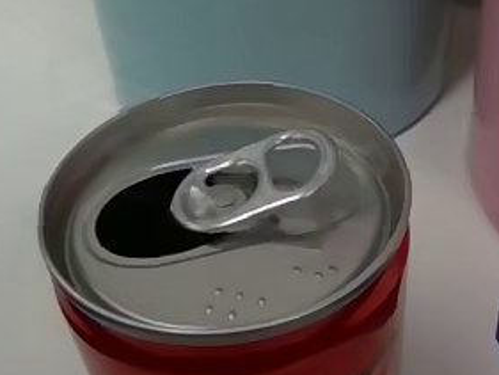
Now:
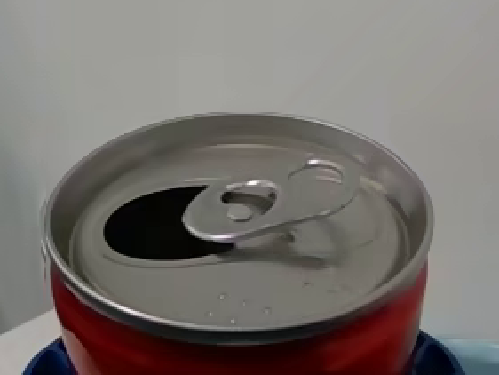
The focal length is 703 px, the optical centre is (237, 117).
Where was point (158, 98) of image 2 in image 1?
out of view
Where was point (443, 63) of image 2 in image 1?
out of view
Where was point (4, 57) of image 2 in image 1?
out of view
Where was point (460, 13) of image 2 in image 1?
out of view
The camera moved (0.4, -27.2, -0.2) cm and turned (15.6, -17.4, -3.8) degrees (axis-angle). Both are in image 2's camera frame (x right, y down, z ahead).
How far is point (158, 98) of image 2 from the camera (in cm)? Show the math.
In image 1: out of view, so can't triangulate
Depth ≈ 51.8 cm
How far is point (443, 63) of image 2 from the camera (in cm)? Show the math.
In image 1: out of view, so can't triangulate
Depth ≈ 29.8 cm
